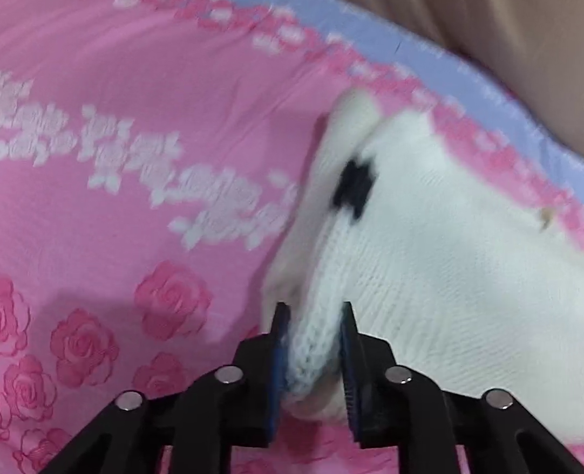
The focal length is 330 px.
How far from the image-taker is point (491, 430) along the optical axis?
5.6 centimetres

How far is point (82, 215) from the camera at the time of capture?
0.152 m

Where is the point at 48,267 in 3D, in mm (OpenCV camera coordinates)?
(-120, 16, 131)

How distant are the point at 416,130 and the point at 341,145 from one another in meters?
0.074

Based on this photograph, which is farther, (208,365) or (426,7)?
(426,7)

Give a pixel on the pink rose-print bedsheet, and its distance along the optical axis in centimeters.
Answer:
[44,177], 15.2 centimeters

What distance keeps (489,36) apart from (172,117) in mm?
600

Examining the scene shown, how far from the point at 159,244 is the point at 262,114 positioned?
0.133 meters

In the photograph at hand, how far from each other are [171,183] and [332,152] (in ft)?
0.340

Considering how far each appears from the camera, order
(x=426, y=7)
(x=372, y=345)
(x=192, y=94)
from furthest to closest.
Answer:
(x=426, y=7) → (x=192, y=94) → (x=372, y=345)

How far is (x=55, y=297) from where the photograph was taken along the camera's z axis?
12.7 centimetres

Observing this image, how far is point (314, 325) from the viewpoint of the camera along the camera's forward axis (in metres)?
0.118

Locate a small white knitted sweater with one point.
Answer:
(465, 284)

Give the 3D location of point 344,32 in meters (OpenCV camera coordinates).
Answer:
(0.068, -0.278, 0.390)

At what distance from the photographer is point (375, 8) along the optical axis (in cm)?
53.9

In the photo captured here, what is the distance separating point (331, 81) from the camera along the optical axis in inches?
12.19

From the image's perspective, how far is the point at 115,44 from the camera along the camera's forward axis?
23.1cm

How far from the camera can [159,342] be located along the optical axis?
0.138 metres

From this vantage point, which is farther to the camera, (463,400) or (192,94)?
(192,94)
